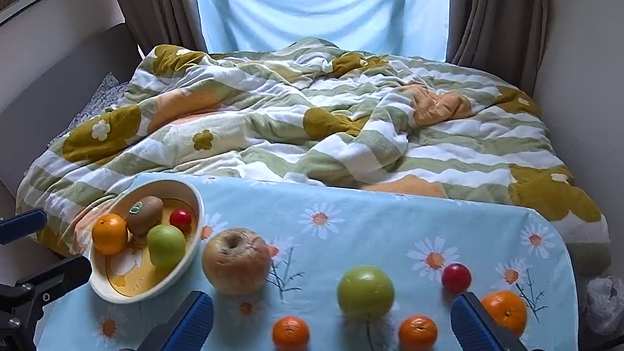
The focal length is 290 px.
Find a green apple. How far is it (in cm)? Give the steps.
Location: (364, 291)
Endpoints: (337, 292), (394, 292)
Apparent span = 394 - 337 = 57 px
Real span ≈ 5.2 cm
Distance = focal length * real span / apparent span = 290 * 5.2 / 57 = 26.5 cm
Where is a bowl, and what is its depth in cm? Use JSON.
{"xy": [110, 278], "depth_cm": 30.8}
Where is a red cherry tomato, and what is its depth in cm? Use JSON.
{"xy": [455, 278], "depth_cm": 27.3}
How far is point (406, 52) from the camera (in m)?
1.29
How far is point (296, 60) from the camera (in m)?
1.06
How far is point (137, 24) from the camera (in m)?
1.07
